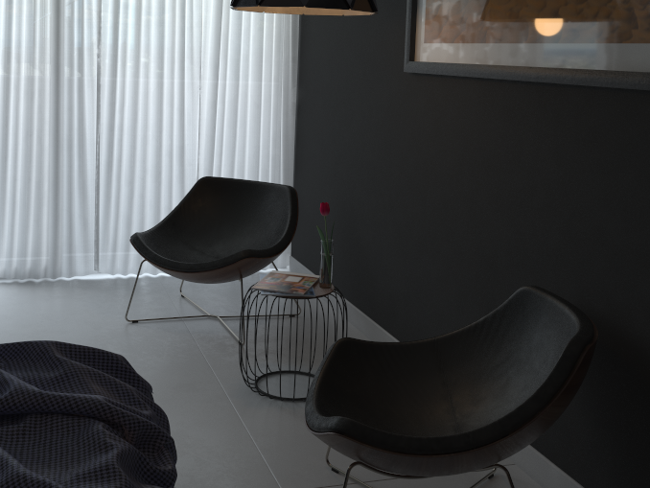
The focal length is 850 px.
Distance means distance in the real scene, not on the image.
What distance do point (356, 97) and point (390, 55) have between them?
0.46 meters

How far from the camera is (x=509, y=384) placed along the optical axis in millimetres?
2691

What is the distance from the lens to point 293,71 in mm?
5249

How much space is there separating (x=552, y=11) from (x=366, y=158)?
166cm

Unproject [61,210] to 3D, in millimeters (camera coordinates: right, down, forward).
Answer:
(-1567, -197, 4986)

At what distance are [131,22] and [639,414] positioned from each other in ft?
11.8

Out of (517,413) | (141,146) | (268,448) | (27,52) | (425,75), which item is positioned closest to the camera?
(517,413)

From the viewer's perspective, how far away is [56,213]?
16.1 ft

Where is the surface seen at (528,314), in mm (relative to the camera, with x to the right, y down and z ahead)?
(640, 218, 2752)

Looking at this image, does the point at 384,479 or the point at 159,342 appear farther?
the point at 159,342

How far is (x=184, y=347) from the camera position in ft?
13.3

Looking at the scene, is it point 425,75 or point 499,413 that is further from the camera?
point 425,75

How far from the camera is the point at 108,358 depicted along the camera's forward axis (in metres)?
2.21

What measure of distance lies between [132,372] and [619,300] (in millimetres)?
1403

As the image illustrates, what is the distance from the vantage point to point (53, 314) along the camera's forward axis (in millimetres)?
4410

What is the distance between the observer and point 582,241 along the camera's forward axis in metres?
2.69

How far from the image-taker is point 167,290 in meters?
4.94

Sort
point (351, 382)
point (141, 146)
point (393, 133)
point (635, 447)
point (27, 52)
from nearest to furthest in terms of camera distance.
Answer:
point (635, 447)
point (351, 382)
point (393, 133)
point (27, 52)
point (141, 146)

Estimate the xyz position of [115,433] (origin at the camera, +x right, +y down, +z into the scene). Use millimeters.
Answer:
(-456, 409, 1879)

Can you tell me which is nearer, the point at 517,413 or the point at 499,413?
the point at 517,413

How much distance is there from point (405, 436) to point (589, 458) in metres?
0.80

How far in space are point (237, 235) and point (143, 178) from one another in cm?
83

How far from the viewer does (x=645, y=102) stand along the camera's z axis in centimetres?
238
